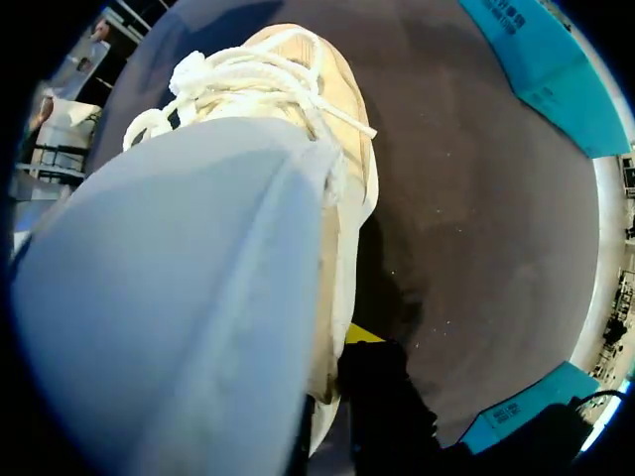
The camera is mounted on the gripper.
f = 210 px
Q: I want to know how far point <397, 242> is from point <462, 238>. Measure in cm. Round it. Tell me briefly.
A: 6 cm or so.
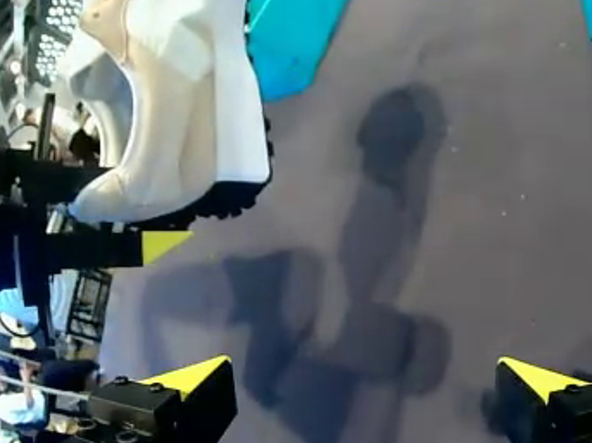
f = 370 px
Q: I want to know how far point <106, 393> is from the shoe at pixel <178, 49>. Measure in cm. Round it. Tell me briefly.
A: 18 cm or so.
